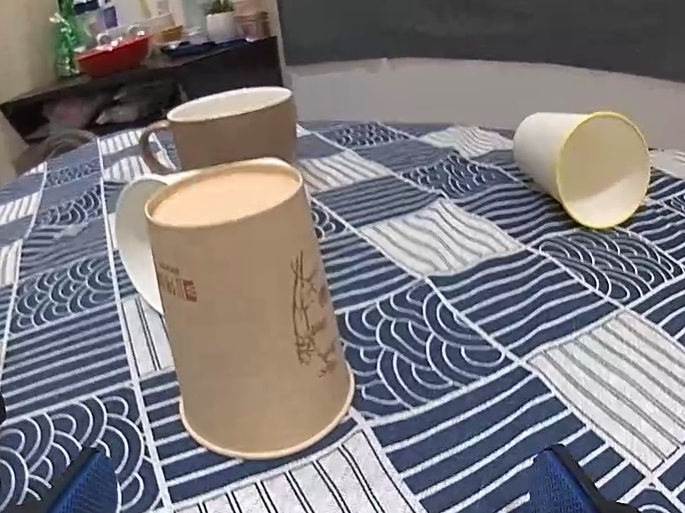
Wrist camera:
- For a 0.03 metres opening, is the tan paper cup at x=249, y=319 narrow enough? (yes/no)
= no
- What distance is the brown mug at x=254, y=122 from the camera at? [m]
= 0.349
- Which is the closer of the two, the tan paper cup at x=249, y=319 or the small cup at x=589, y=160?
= tan paper cup
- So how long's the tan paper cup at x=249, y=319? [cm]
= 10.3
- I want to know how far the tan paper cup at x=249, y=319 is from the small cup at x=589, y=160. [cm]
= 24.1
